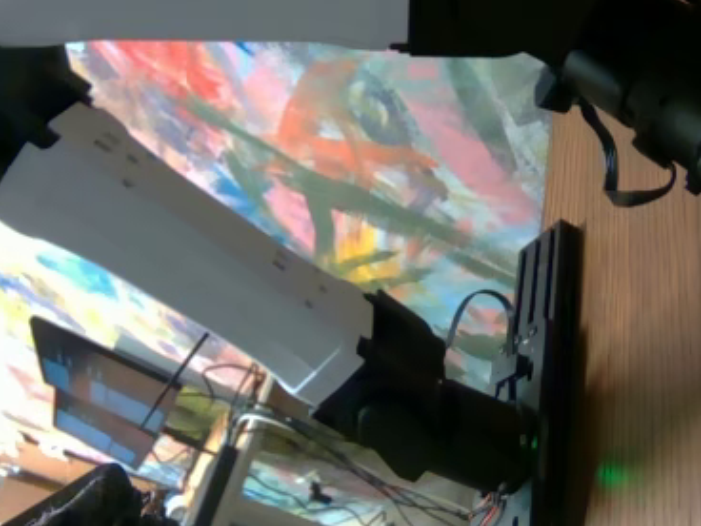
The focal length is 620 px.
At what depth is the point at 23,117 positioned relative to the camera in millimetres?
282

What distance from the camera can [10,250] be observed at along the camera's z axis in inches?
68.20

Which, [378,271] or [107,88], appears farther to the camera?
[378,271]

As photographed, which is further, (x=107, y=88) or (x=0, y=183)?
(x=107, y=88)

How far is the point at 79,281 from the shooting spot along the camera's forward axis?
176.0 cm

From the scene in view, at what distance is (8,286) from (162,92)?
1.118m

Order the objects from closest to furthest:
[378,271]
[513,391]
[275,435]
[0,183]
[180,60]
[0,183], [513,391], [180,60], [378,271], [275,435]

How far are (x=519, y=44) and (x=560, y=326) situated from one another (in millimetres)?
272

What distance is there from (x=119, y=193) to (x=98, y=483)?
9.22 inches

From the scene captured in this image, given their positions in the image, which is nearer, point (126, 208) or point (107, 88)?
point (126, 208)

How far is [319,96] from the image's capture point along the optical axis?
0.990 m

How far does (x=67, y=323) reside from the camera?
1.996 metres

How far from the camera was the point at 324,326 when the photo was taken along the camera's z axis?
34.0cm

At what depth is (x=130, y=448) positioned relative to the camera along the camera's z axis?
2.223 meters

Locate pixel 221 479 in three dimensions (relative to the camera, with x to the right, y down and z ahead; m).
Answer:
(-0.291, 0.498, 1.461)

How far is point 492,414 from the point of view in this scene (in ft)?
1.279

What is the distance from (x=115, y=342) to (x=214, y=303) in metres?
1.796

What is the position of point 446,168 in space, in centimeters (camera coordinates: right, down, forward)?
(16.5, -15.9, 103.5)

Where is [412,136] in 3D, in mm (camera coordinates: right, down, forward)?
(103, -205, 1000)

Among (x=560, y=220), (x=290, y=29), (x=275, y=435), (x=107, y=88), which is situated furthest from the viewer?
(x=275, y=435)

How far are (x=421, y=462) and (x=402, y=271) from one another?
0.928 meters

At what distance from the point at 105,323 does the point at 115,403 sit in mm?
239

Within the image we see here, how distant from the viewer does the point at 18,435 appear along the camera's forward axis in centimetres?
306.6
